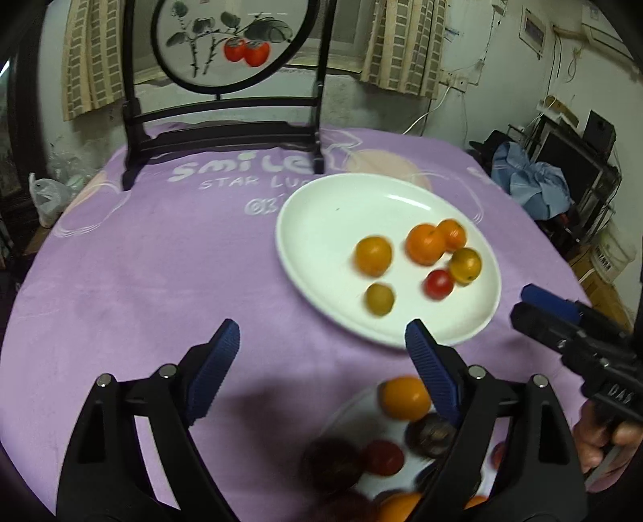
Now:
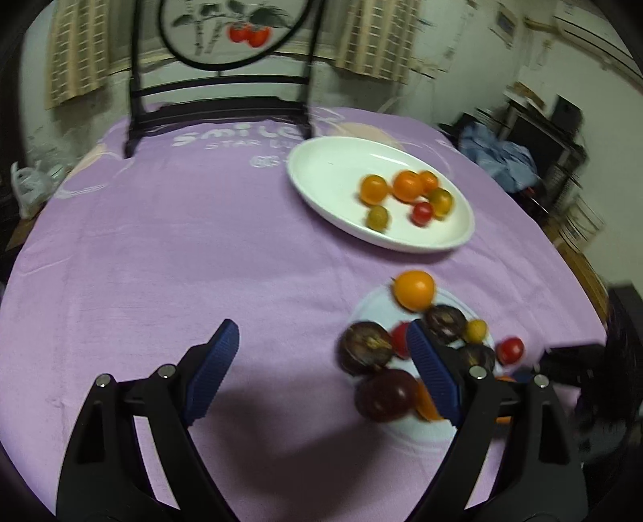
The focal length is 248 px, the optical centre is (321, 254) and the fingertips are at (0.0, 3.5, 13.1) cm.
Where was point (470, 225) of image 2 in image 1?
[498, 295]
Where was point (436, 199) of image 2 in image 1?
[459, 259]
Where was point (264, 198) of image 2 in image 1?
[248, 261]
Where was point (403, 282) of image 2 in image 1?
[393, 391]
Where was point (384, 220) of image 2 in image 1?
[385, 301]
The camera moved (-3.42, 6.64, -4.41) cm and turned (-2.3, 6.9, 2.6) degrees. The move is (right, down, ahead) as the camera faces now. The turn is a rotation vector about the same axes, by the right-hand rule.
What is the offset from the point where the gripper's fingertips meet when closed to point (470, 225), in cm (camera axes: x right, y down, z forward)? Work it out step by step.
Same point in image 1: (498, 295)
Lens distortion: too large to triangulate
Depth by eye ≈ 26.9 cm
Right of the camera ≈ 18.8 cm
Down from the camera ≈ -3.7 cm
From the fingertips = (right, down, depth) - fingertips = (18.8, -3.7, 26.9) - (0.0, 3.5, 13.1) = (18.8, -7.2, 13.8) cm
Between the fingers? no
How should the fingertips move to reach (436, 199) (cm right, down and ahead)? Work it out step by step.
Same point in image 1: (459, 259)
Lens distortion: too large to triangulate
Depth by eye ≈ 29.5 cm
Right of the camera ≈ 15.1 cm
Down from the camera ≈ -7.3 cm
From the fingertips = (right, down, depth) - fingertips = (15.1, -7.3, 29.5) - (0.0, 3.5, 13.1) = (15.1, -10.8, 16.4) cm
Between the fingers? no
